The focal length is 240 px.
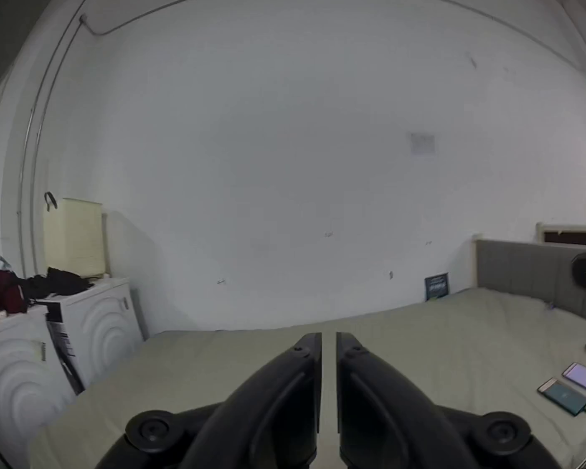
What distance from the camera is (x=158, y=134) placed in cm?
134.4

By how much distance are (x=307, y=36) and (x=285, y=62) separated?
0.937 feet

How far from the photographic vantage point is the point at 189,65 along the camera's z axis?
4.344ft

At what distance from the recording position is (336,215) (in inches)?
51.09

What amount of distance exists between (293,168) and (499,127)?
159.5 centimetres

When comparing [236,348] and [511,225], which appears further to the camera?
[511,225]

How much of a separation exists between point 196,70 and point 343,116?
107.4cm

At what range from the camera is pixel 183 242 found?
1.346 meters

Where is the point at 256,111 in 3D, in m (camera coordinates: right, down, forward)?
(-0.239, -0.735, 1.306)

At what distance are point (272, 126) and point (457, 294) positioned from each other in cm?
150.8

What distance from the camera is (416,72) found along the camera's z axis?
123.2 cm

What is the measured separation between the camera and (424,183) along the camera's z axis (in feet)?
4.147

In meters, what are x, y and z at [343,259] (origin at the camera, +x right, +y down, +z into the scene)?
(0.283, 0.141, 1.302)

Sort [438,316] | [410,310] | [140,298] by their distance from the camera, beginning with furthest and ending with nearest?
[140,298] → [410,310] → [438,316]

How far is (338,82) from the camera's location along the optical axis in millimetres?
1270

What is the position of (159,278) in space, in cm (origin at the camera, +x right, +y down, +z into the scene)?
(-85.2, 27.3, 136.1)

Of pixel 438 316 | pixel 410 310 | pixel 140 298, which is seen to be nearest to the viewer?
pixel 438 316

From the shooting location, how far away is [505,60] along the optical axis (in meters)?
1.142

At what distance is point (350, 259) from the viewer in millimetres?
1300

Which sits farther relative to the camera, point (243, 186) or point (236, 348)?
point (243, 186)

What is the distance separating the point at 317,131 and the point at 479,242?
1208mm

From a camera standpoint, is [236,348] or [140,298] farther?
[140,298]

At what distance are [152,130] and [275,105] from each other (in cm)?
85.1
